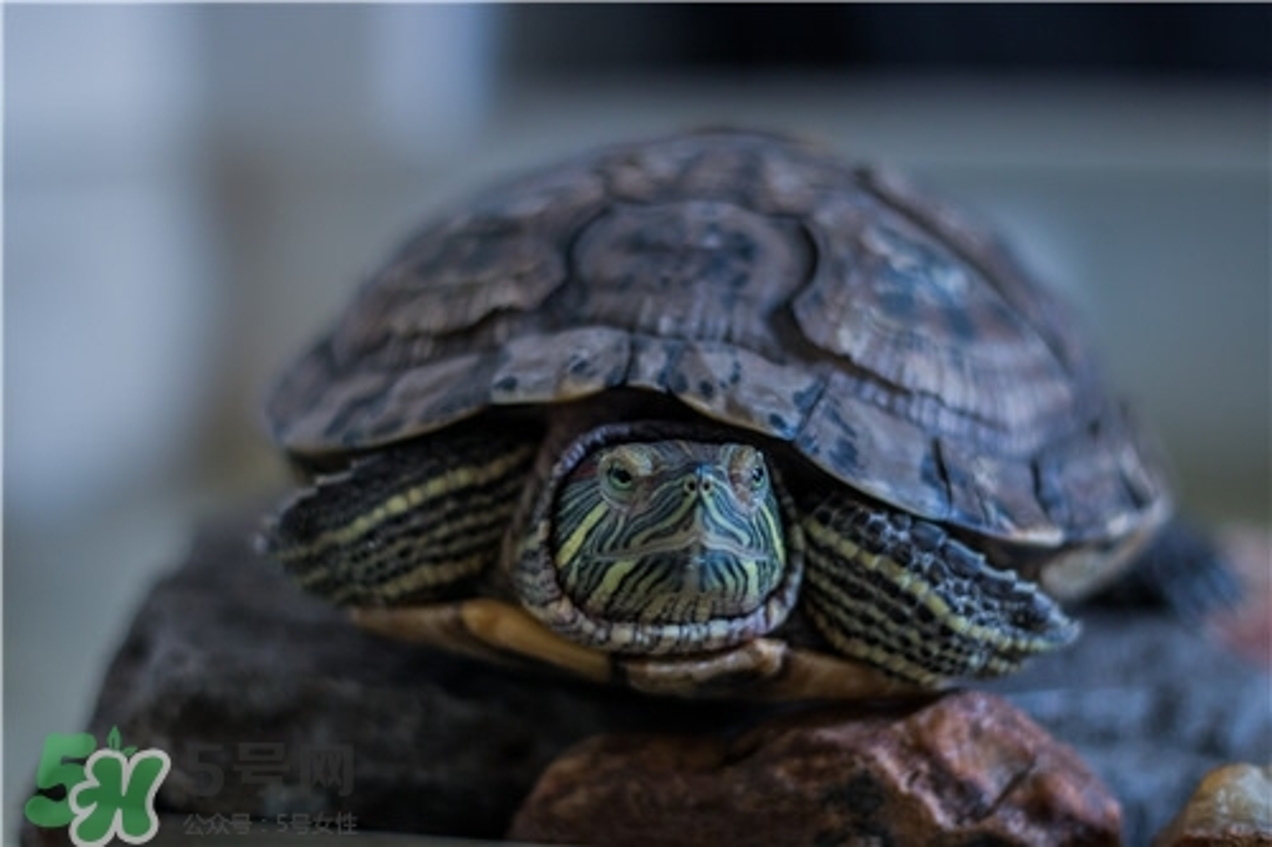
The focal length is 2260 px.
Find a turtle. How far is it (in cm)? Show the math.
Position in the image: (711, 436)
Opposite edges: (268, 413), (1161, 459)
Size in the image = sqrt((1161 - 268)**2 + (459 - 413)**2) = 894 px
Real size ~ 13.7 cm
Distance = focal length * real size / size in the image = 2260 * 13.7 / 894 = 34.6 cm
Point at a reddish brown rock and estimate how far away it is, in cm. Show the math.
Position in the image: (830, 784)
Opposite edges: (530, 794), (1095, 779)
Size in the image = sqrt((1095 - 530)**2 + (794 - 779)**2) = 565 px
Real size ~ 8.2 cm
Distance = focal length * real size / size in the image = 2260 * 8.2 / 565 = 32.8 cm
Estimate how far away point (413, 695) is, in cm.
36.4
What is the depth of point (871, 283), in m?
0.36
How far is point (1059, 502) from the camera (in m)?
0.35
